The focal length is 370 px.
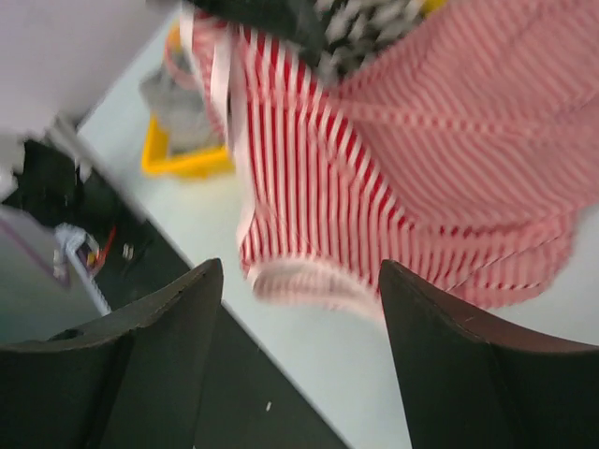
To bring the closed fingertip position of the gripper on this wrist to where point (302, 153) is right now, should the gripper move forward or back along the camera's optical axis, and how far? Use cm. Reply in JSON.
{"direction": "forward", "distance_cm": 14.2}

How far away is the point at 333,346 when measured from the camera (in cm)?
34.5

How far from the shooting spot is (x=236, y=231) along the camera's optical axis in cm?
43.2

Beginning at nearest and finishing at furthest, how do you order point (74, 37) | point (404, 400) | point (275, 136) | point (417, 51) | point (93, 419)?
1. point (93, 419)
2. point (404, 400)
3. point (275, 136)
4. point (417, 51)
5. point (74, 37)

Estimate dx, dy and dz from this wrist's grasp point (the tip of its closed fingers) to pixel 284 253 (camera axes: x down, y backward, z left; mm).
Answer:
(9, -200, 17)

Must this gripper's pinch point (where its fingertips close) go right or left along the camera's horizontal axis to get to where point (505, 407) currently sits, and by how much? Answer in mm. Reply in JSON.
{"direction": "right", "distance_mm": 35}

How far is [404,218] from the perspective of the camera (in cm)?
30.8

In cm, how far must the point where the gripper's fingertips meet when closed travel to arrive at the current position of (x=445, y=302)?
6.5

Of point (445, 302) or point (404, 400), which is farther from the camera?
point (404, 400)

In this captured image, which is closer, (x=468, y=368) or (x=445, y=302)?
(x=468, y=368)

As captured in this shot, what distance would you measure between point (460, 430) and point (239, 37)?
0.24 m

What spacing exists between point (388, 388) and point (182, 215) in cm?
32.2

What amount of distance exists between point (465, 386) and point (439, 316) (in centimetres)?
1.9

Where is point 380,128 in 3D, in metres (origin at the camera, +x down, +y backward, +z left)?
(-0.087, -0.322, -0.068)

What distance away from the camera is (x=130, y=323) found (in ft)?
0.28

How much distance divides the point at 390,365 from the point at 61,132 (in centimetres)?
68.3

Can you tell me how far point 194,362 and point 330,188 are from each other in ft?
0.72

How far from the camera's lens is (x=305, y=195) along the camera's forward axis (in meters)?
0.32

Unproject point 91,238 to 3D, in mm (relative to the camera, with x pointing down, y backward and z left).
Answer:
(16, -517, 303)

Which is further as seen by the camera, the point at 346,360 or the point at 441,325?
the point at 346,360

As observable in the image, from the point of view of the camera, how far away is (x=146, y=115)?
22.69 inches

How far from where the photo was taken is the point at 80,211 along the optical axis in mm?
456

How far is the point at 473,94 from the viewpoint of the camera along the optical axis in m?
0.31

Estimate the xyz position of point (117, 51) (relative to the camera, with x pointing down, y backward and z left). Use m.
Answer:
(-0.329, -0.680, 0.350)

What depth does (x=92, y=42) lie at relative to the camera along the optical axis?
644mm

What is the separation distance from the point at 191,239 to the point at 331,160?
241 mm

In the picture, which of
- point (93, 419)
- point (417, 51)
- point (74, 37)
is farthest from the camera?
point (74, 37)
